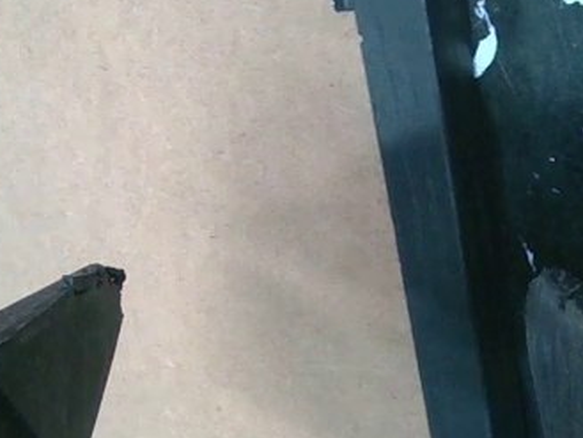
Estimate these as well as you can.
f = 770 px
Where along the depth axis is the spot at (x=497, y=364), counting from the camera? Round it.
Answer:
15 cm
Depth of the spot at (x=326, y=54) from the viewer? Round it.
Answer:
15 cm
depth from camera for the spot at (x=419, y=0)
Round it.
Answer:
13 cm
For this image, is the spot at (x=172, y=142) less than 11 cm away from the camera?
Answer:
nope
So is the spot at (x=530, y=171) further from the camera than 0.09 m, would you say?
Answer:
yep
